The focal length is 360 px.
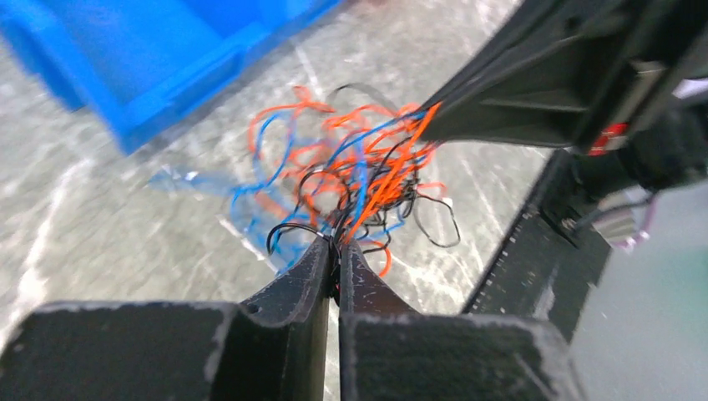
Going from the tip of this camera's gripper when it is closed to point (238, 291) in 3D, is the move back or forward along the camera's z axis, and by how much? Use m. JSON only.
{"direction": "forward", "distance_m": 0.124}

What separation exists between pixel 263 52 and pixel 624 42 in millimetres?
256

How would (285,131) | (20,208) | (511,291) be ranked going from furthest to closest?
(511,291)
(285,131)
(20,208)

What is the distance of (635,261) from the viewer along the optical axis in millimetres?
457

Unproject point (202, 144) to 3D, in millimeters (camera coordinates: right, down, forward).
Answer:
(-124, -48, 295)

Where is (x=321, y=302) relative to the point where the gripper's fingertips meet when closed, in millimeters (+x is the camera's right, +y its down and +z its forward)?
(-2, 9, -55)

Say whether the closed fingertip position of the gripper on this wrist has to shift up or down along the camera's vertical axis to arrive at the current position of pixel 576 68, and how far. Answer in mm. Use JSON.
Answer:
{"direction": "up", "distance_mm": 79}

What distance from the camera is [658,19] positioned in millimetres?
134

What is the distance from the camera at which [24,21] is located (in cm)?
17.0

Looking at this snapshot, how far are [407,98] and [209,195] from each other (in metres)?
0.23

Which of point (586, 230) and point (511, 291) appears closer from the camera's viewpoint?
point (511, 291)

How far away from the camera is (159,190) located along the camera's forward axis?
27.3cm

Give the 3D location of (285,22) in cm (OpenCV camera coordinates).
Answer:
(-5.6, -14.9, 29.6)

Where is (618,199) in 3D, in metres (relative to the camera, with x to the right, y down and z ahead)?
(0.350, -0.005, 0.470)

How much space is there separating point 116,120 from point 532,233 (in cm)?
40.2

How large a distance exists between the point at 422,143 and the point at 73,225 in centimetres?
24.0

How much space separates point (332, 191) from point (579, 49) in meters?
0.22

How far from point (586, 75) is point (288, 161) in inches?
8.99

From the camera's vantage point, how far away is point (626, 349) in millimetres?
404

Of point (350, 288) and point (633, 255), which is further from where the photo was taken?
point (633, 255)

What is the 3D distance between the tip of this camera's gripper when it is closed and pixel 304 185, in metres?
0.18

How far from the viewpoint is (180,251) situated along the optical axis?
0.27m

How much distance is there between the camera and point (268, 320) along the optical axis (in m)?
0.07

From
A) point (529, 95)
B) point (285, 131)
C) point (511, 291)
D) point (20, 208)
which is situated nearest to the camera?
point (529, 95)

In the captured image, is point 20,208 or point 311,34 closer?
point 20,208

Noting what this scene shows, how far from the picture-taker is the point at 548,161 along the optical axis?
0.46 m

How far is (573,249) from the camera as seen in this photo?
0.42 meters
